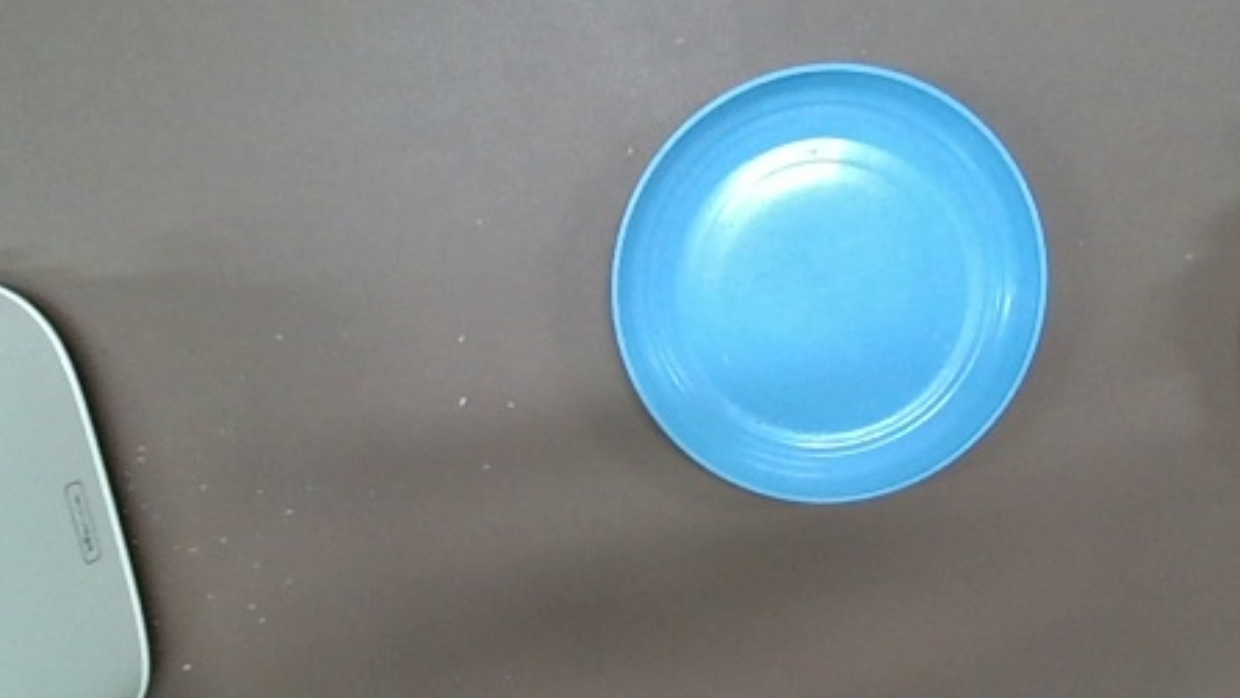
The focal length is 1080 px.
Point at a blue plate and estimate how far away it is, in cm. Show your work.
Position in the image: (828, 272)
Edge pixels: (828, 67), (828, 499)
Span in the image = 499 - 67 = 432 px
Physical span: about 19.7 cm
Depth = focal length * physical span / span in the image = 1080 * 19.7 / 432 = 49.2 cm
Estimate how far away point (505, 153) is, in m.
0.493
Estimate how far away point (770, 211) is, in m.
0.494
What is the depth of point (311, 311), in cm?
50.5
